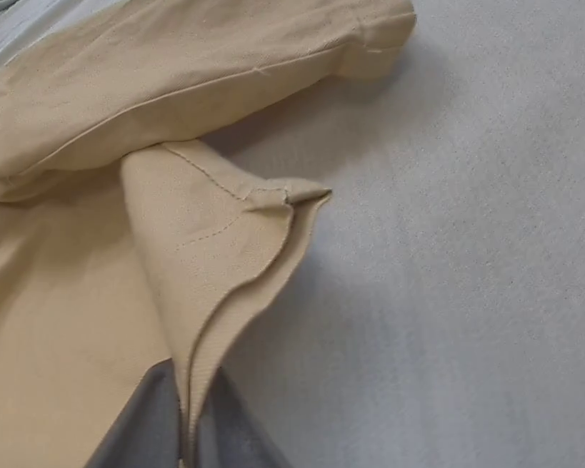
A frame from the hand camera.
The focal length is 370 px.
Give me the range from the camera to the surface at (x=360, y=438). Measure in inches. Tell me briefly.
Seen from the camera, the surface at (x=360, y=438) lies at a depth of 3.6 in.

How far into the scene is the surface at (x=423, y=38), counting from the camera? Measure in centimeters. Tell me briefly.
In camera coordinates, the surface at (x=423, y=38) has a depth of 14.1 cm.

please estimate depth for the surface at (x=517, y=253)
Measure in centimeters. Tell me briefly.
Relative to the camera, the surface at (x=517, y=253) sits at a depth of 9.8 cm.

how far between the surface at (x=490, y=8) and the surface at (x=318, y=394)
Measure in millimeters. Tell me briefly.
Taking depth into account, the surface at (x=490, y=8) and the surface at (x=318, y=394) are 157 mm apart.

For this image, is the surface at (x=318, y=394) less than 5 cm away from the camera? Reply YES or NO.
NO.

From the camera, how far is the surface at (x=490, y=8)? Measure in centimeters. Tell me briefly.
Along the camera's viewing axis, the surface at (x=490, y=8) is 13.5 cm out.

